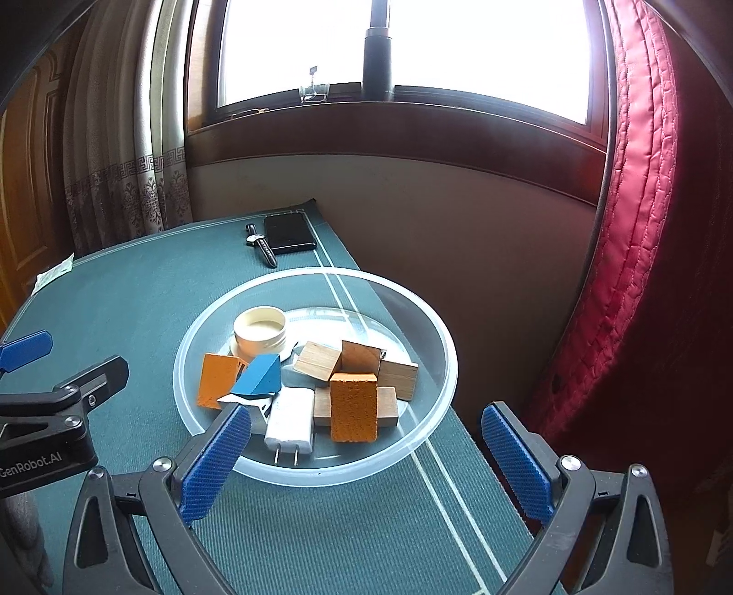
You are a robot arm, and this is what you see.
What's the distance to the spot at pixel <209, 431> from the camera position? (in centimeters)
Relative to the camera, the spot at pixel <209, 431> sits at a depth of 8.2 cm.
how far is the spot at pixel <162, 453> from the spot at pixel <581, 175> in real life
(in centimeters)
The distance from the spot at pixel <581, 175> to the spot at pixel <162, 453> is 67.6 cm.
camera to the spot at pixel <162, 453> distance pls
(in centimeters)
The distance between the lens and the spot at pixel <162, 453> is 15.2 cm.
